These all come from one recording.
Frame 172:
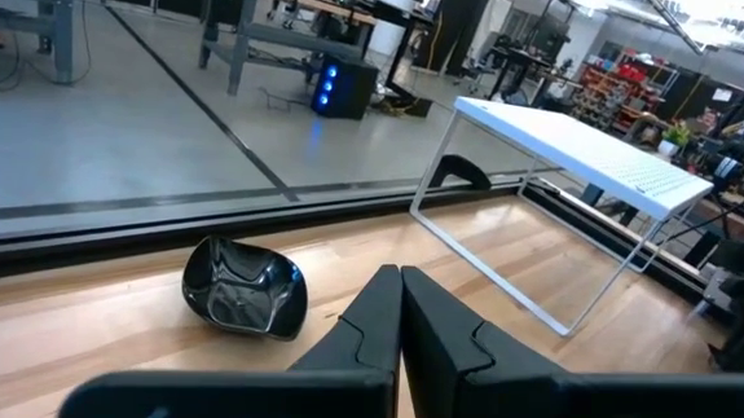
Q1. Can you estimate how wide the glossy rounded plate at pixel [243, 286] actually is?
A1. 8.6cm

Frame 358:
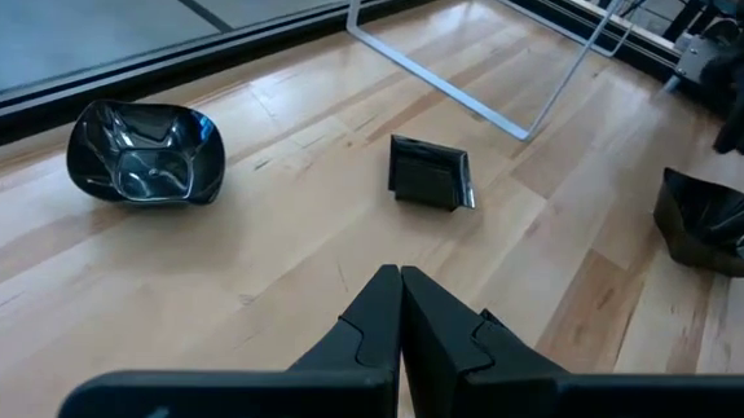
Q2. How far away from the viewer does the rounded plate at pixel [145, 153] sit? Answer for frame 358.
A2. 25.7cm

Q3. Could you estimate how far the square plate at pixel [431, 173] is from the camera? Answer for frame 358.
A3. 31.8cm

